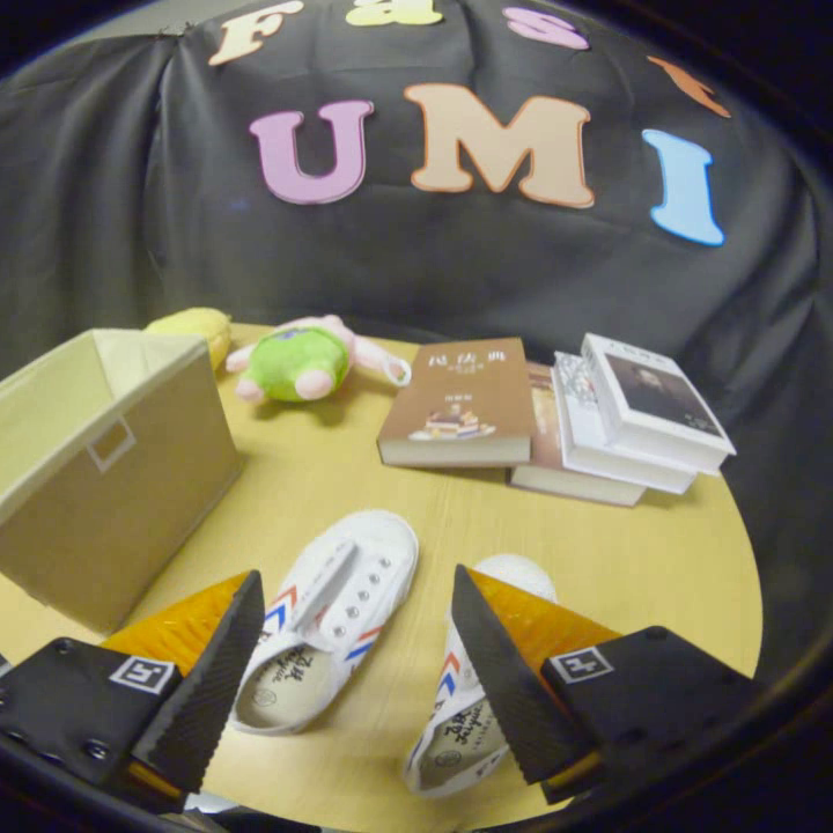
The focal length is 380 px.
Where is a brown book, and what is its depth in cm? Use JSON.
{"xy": [462, 424], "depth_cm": 39.6}
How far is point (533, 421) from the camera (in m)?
0.365
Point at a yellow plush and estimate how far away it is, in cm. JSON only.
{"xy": [199, 322], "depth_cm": 58.7}
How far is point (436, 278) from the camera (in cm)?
69.8
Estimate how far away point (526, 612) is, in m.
0.101
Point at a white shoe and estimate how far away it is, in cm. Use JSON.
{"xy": [348, 580], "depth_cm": 25.5}
